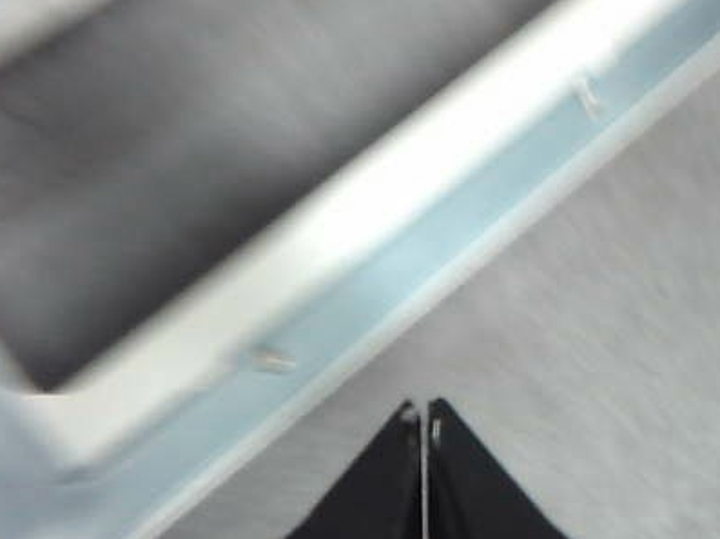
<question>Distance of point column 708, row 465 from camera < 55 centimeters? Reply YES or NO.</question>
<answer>YES</answer>
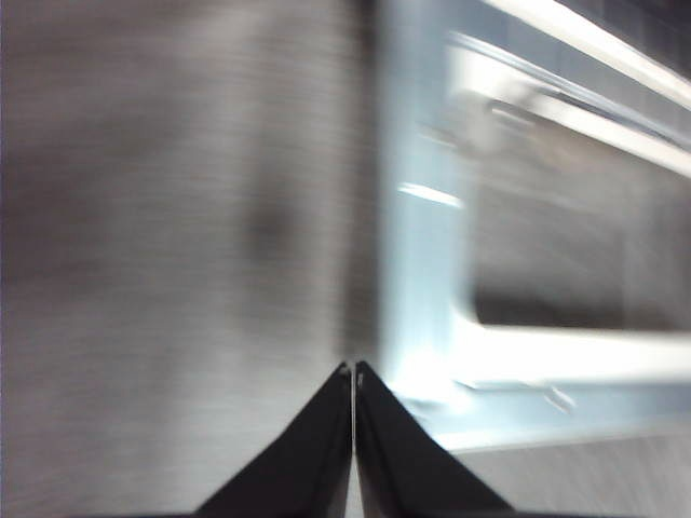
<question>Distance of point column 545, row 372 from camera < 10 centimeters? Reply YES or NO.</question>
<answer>NO</answer>
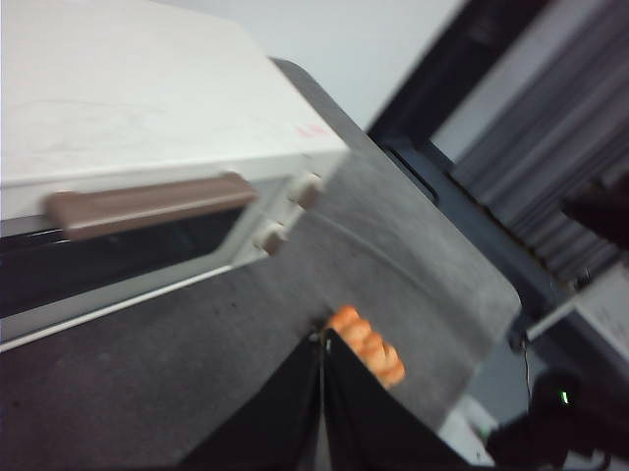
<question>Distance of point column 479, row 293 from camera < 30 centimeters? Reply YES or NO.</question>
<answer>NO</answer>
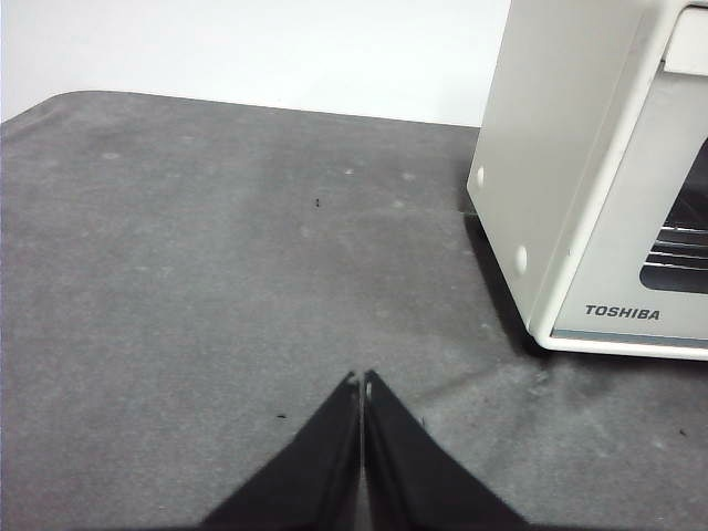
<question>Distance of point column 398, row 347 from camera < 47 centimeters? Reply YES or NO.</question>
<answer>YES</answer>
